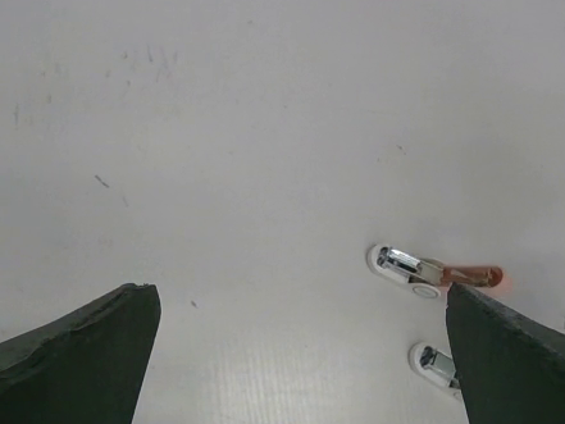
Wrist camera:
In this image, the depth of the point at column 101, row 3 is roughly 0.417 m.
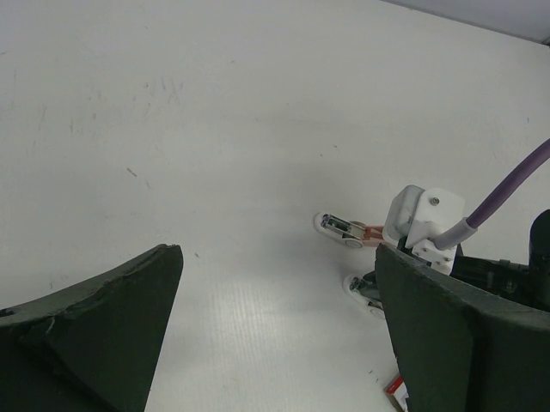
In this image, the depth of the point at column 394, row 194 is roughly 0.475 m.
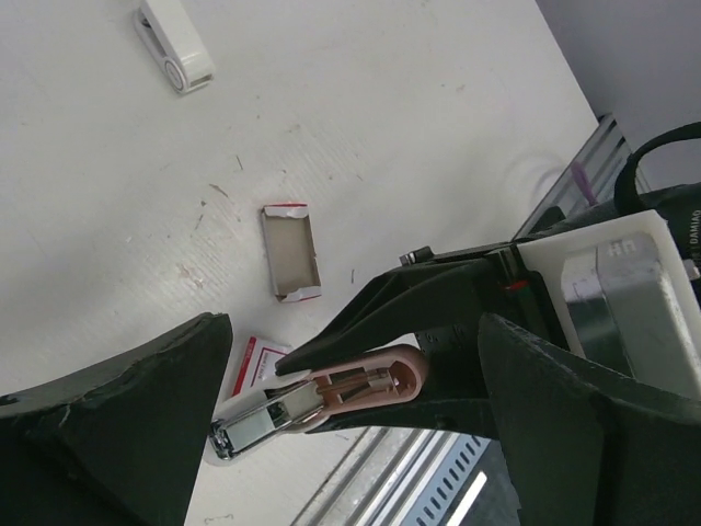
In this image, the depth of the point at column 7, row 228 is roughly 0.262 m.
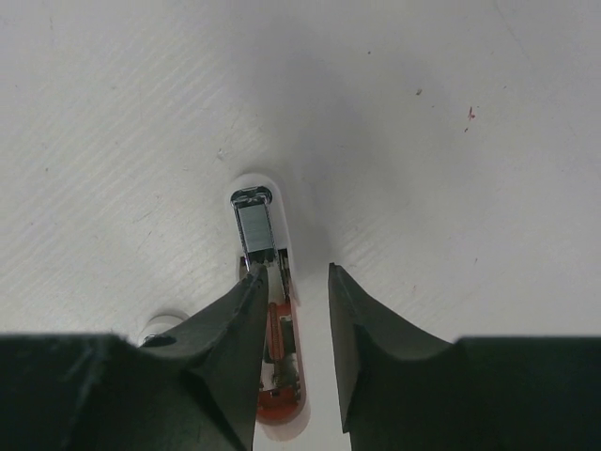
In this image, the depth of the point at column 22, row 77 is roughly 0.162 m.
